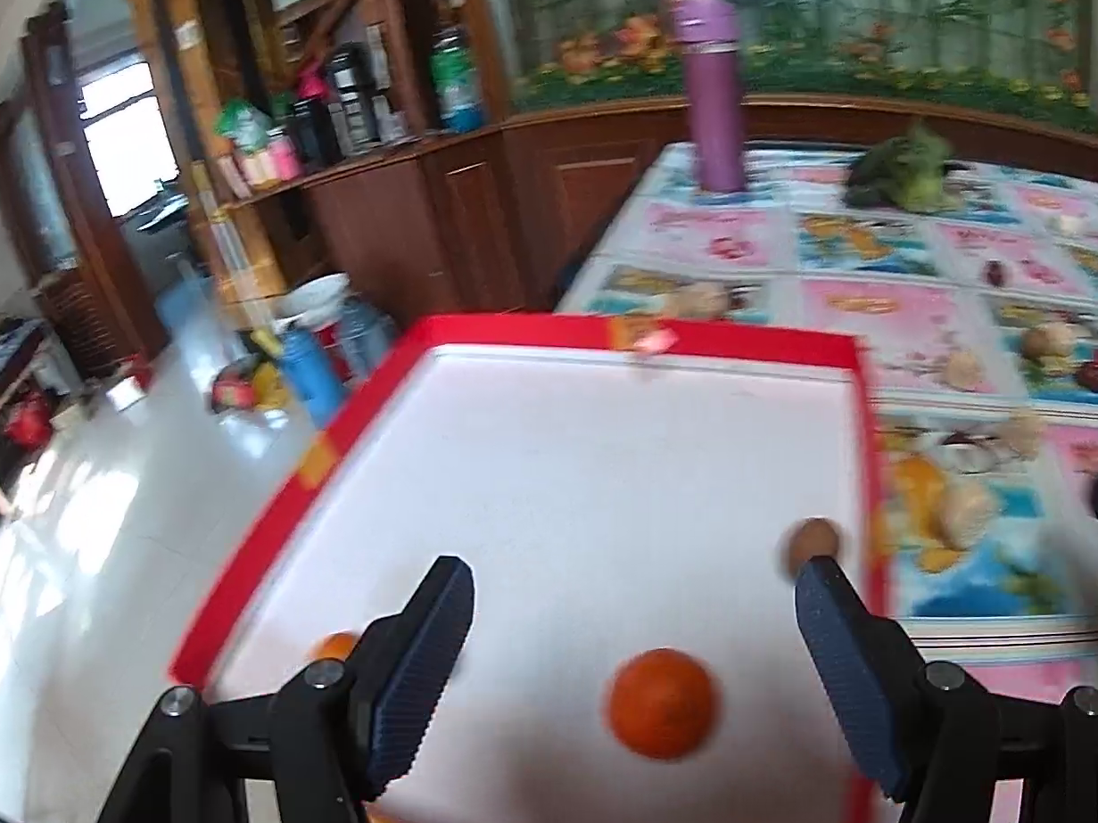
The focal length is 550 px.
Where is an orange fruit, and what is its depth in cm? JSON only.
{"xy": [664, 692], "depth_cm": 14.3}
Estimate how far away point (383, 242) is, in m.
1.427
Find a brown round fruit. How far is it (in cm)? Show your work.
Position in the image: (813, 539)
Edges: (784, 558), (840, 531)
Span in the image = sqrt((840 - 784)^2 + (558 - 531)^2) = 62 px
True span ≈ 2.3 cm
Distance from the camera = focal length * true span / span in the image = 550 * 2.3 / 62 = 20.4 cm
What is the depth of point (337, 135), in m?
1.333
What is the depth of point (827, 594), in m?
0.095
